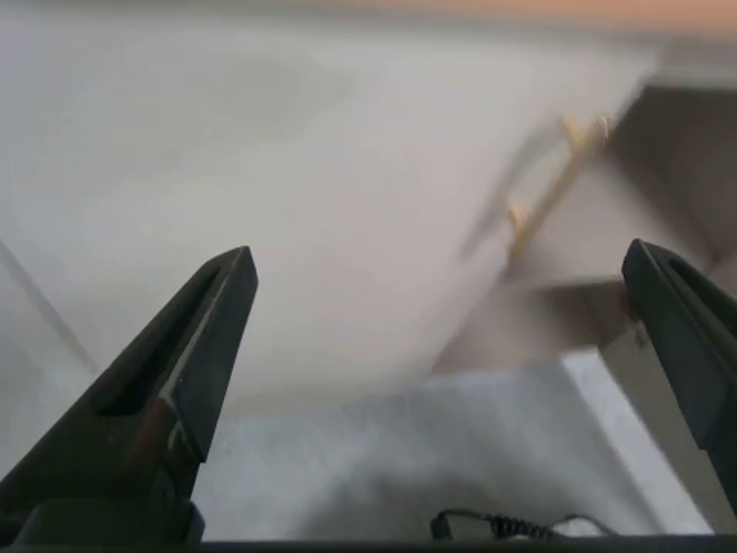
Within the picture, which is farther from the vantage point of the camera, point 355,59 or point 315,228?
point 315,228

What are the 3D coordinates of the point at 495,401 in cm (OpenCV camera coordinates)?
(25.0, 24.6, 96.3)

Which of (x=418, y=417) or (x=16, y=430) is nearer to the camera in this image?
(x=16, y=430)

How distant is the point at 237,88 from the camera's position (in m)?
0.254

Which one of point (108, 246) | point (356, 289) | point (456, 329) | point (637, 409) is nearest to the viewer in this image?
point (108, 246)

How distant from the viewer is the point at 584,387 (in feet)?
3.338

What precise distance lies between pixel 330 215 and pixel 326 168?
0.052 m

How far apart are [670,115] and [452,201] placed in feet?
1.689

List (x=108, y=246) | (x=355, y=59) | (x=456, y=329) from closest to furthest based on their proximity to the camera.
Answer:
(x=355, y=59) < (x=108, y=246) < (x=456, y=329)

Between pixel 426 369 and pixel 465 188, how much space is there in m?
0.425

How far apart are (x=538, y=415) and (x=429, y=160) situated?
779mm

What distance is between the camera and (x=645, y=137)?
742 millimetres

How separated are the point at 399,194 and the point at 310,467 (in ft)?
2.030

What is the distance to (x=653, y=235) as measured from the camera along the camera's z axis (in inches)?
25.97

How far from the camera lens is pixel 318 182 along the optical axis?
33.1 cm

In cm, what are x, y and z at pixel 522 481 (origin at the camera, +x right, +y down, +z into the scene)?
(28.3, 37.6, 88.9)

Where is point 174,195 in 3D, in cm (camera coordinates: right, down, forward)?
(-11.7, -4.9, 31.3)

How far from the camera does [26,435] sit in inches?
16.78

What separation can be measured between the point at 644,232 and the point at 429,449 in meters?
0.514

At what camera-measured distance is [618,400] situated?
1.017m

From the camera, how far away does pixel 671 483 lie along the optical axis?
94.0 centimetres

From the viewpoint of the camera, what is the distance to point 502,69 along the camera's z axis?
0.280m

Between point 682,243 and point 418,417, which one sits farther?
point 418,417
